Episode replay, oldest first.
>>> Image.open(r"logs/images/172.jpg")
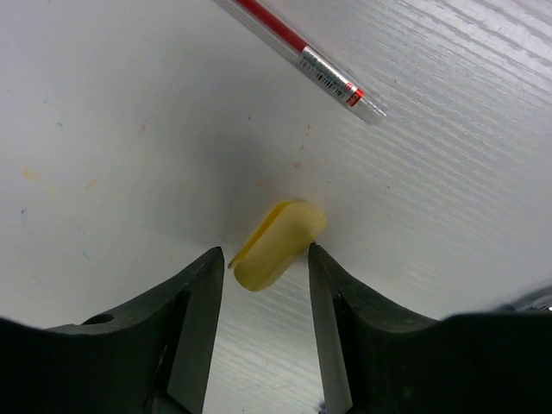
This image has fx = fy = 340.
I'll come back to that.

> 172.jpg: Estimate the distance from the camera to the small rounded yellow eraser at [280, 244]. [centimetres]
14.1
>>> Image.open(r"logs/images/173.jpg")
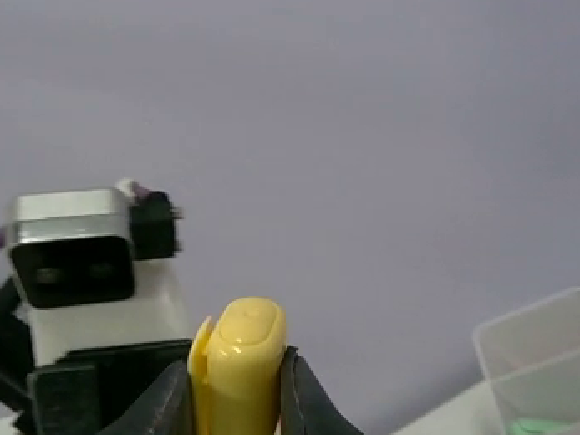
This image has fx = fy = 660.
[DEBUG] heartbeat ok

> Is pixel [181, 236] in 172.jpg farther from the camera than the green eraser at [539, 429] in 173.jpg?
No.
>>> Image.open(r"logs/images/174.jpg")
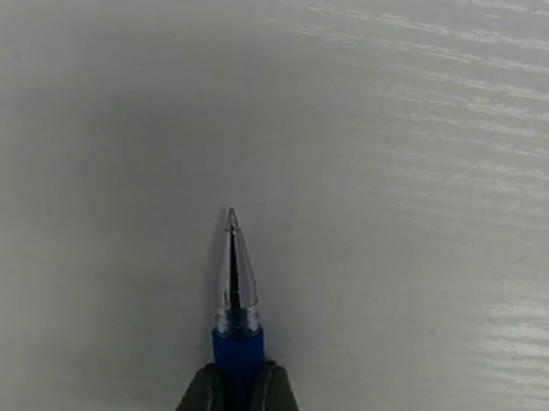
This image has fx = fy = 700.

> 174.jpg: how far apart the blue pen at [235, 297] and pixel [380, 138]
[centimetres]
4.2
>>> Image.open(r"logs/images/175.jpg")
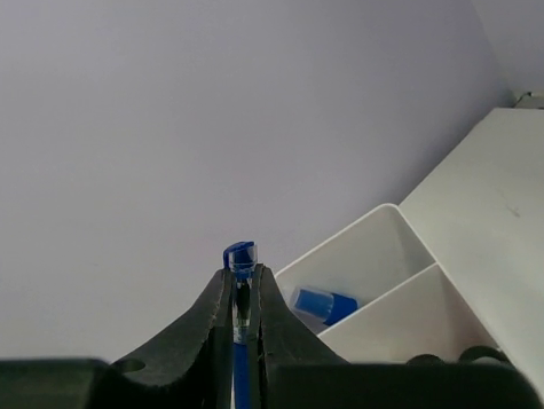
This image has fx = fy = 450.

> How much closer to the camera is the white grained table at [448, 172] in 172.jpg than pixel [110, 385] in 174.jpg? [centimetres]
2.2
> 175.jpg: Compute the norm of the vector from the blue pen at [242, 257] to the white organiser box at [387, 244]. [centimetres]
17.5
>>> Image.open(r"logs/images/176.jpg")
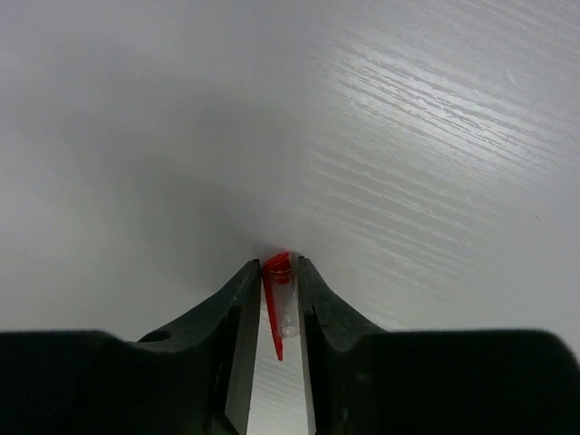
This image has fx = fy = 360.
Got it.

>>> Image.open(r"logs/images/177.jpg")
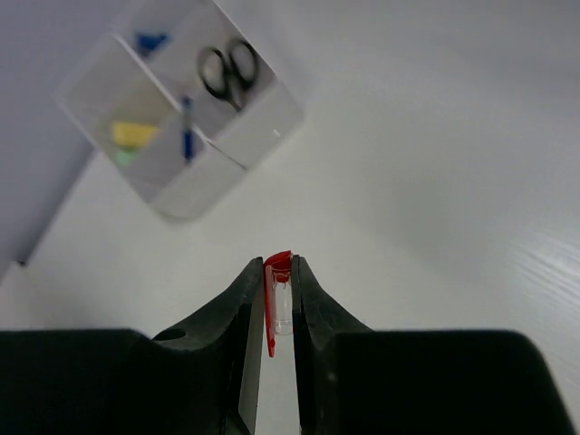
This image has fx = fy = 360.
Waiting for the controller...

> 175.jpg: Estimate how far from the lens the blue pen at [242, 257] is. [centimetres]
14.3
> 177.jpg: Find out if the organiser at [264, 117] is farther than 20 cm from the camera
Yes.
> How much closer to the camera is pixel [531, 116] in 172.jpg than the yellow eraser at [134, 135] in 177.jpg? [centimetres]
24.7
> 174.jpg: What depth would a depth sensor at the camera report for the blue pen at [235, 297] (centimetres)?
13.9
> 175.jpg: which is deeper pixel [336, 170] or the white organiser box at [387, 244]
pixel [336, 170]
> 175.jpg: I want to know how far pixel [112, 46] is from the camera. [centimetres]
38.8
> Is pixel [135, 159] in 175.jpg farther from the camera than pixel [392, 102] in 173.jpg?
No.
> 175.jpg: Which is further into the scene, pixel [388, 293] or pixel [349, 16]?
pixel [349, 16]
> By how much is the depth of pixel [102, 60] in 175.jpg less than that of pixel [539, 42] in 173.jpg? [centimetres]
25.2
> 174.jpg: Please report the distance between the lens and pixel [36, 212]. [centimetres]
14.1
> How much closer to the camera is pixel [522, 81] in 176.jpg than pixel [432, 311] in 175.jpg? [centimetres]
13.2
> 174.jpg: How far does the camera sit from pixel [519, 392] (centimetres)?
14.5
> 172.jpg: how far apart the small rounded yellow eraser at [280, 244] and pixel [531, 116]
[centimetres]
10.1
